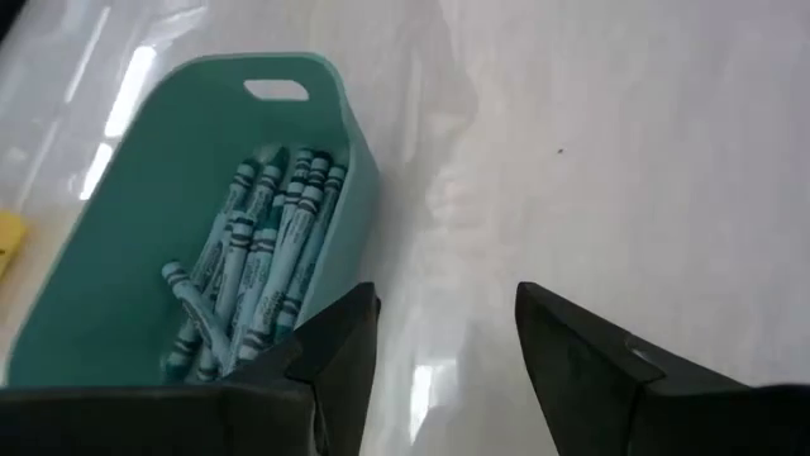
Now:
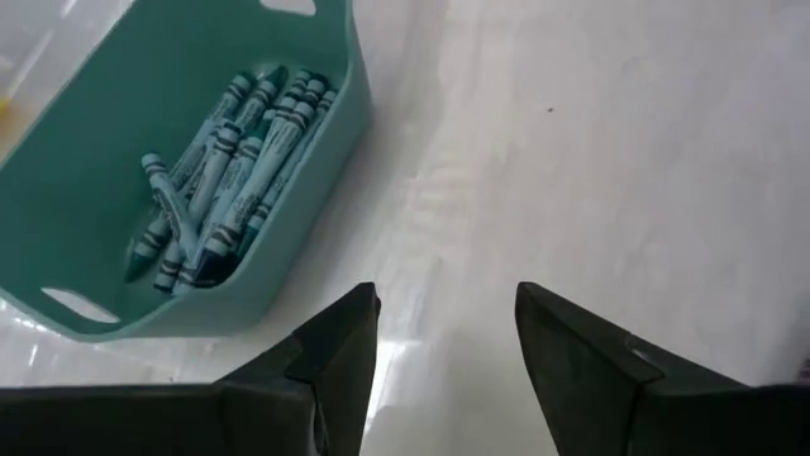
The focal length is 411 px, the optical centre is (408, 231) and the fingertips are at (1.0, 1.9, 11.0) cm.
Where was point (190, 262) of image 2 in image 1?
[226, 372]
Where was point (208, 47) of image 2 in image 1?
[208, 145]
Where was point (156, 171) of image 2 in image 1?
[178, 280]
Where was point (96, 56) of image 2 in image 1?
[115, 167]
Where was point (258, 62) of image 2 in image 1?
[259, 147]
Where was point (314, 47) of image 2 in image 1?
[311, 126]
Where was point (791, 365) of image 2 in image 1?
out of view
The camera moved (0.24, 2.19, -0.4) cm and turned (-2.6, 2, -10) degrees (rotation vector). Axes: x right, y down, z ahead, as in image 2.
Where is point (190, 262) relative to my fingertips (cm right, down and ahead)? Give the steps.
In image 1: (226, 372)
Lens distortion: small
With the camera's turn undone = (226, 372) rotated by (2.6, -2, 10) degrees = (191, 319)
Parallax in y = 319 − 262 = 57 px
Pixels from centre = 319 − 231 = 88 px
Depth = (focal length × move down − pixels from centre × move ahead) ÷ parallax = (411 × 2.19 − 88 × (-0.4)) ÷ 57 = (900.09 − (-35.2)) ÷ 57 = 935.29 ÷ 57 = 16.4 cm
Right of the camera = (x − centre x) × depth ÷ focal length = (190 − 408) × 16.4 ÷ 411 = -8.7 cm
Down from the camera = (y − centre y) × depth ÷ focal length = (262 − 231) × 16.4 ÷ 411 = 1.2 cm
From the fingertips = (right, down, depth) − fingertips = (-8.7, 1.2, 16.4) − (1.0, 1.9, 11.0) = (-9.7, -0.7, 5.4) cm
Between the fingers? no
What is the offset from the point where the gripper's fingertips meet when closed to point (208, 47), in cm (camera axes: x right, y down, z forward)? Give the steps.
In image 1: (208, 145)
Lens distortion: small
With the camera's turn undone = (208, 145) rotated by (2.6, -2, 10) degrees = (208, 88)
Parallax in y = 88 − 47 = 41 px
Pixels from centre = 88 − 231 = -143 px
Depth = (focal length × move down − pixels from centre × move ahead) ÷ parallax = (411 × 2.19 − (-143) × (-0.4)) ÷ 41 = (900.09 − 57.2) ÷ 41 = 842.89 ÷ 41 = 20.6 cm
Right of the camera ≈ -10.2 cm
Down from the camera ≈ -9.3 cm
From the fingertips = (right, down, depth) − fingertips = (-10.2, -9.3, 20.6) − (1.0, 1.9, 11.0) = (-11.2, -11.2, 9.6) cm
Between the fingers? no
